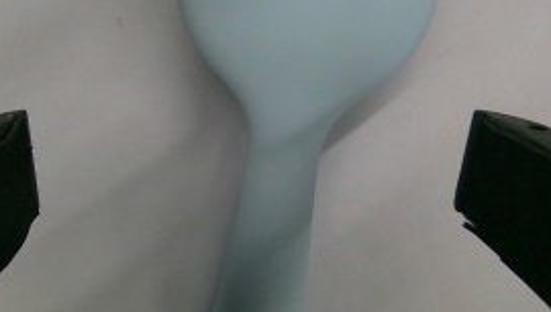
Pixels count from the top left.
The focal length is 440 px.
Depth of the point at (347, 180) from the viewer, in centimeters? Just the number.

15.8

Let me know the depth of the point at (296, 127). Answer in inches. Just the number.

4.8

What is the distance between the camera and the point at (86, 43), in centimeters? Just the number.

13.6

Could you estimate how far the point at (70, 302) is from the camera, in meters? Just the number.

0.142

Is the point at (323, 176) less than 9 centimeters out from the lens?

No

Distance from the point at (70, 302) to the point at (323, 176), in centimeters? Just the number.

9.4

